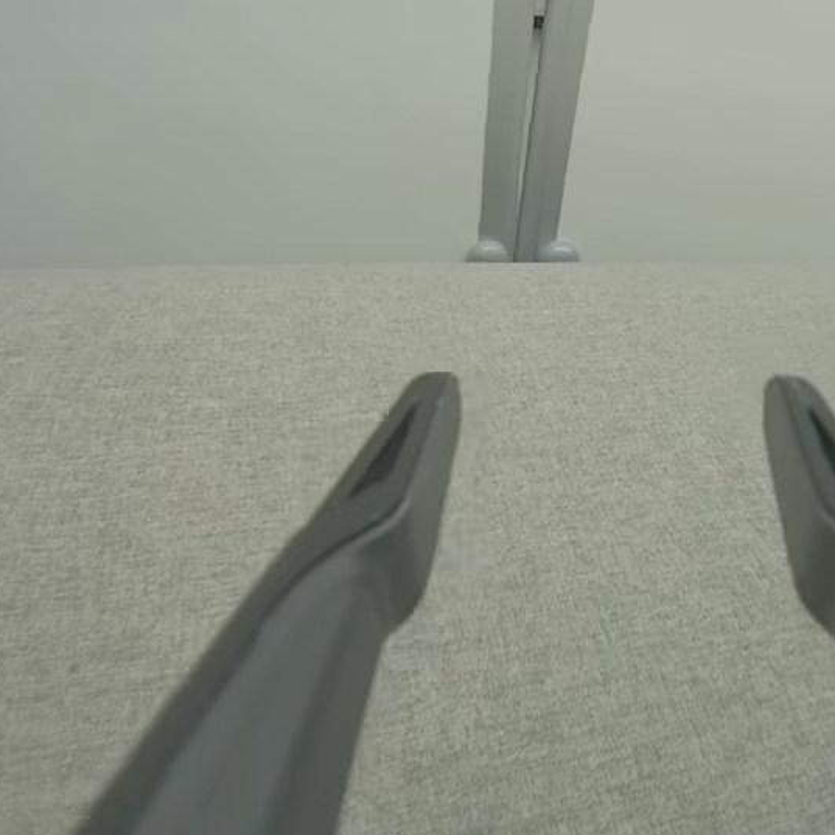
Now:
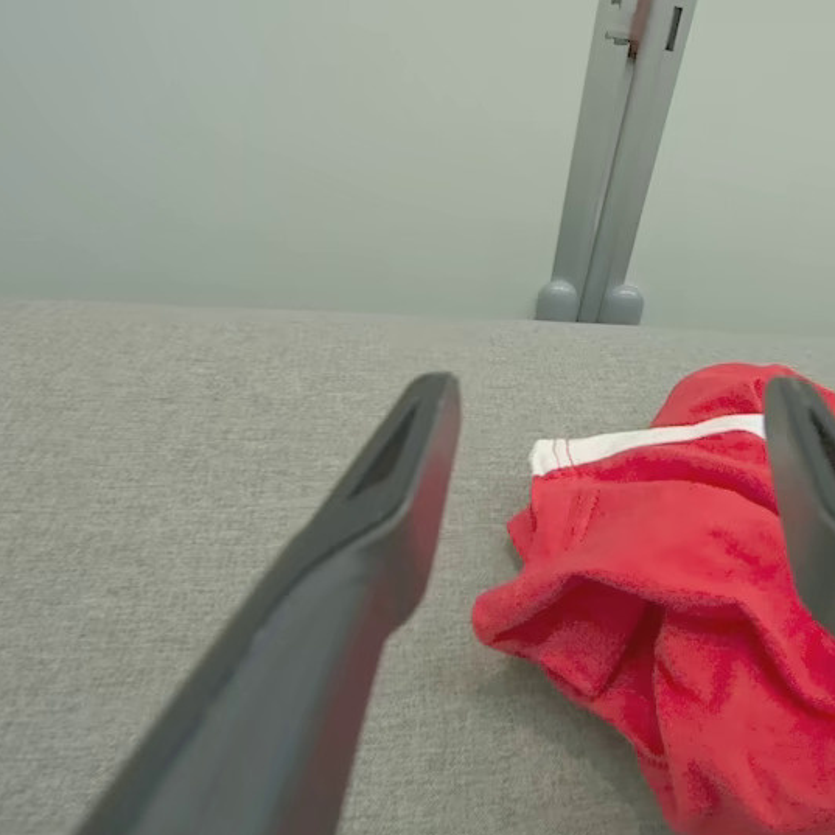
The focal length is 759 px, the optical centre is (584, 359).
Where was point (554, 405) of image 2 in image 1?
[468, 332]
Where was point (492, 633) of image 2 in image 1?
hidden
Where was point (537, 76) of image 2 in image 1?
[443, 15]
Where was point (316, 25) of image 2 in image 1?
out of view
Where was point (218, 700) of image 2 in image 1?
on the gripper
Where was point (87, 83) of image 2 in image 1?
out of view
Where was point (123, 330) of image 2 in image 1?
out of view
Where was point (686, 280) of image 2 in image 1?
[621, 229]
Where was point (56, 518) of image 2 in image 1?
out of view
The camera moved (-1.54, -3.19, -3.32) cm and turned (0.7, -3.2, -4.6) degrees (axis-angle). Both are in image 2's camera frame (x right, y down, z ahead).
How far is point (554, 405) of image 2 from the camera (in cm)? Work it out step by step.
Same point in image 1: (468, 332)
Lens distortion: small
With the camera's turn undone = (468, 332) rotated by (-0.7, 3.2, 4.6) degrees = (513, 334)
Disparity in y = 334 - 405 = -71 px
Pixels from centre = 334 - 359 = -25 px
Depth = (focal length · move down - pixels from centre · move ahead) / disparity = (759 · (-3.19) - (-25) · (-3.32)) / (-71) = (-2421.21 - 83) / (-71) = -2504.21 / (-71) = 35.3 cm
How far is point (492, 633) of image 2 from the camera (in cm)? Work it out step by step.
Same point in image 1: hidden, so can't triangulate
Depth by eye ≈ 20.2 cm
